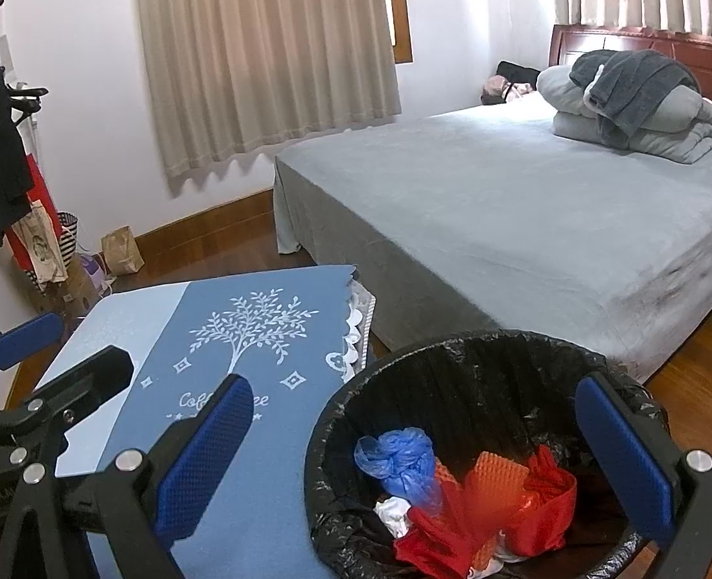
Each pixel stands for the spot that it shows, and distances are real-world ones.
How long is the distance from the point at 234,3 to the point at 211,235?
1402 millimetres

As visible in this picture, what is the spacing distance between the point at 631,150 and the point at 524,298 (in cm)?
106.1

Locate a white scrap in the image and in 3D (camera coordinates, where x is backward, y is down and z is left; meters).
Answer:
(393, 511), at (-0.378, 0.241, -0.032)

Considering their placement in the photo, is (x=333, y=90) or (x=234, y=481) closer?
(x=234, y=481)

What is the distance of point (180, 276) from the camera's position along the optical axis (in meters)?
2.02

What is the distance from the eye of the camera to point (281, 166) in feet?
5.96

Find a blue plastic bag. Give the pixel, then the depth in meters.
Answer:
[395, 457], 0.405 meters

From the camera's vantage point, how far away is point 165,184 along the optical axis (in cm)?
212.3

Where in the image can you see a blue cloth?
(260,357)

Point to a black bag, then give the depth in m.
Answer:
[479,363], 0.443 m

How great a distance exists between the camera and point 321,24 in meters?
1.95

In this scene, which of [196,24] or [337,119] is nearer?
[196,24]

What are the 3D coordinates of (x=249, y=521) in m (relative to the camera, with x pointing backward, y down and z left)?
(-0.318, 0.218, 0.108)

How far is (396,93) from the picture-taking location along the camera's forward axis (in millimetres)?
2318

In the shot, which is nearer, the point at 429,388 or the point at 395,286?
the point at 429,388

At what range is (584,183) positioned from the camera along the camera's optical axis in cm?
93.5

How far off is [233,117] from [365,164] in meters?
1.17

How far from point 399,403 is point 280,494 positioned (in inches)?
6.77

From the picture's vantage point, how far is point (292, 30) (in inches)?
75.70

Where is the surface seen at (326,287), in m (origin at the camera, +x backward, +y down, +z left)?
(-0.636, -0.003, 0.047)

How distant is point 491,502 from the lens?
35.5 centimetres
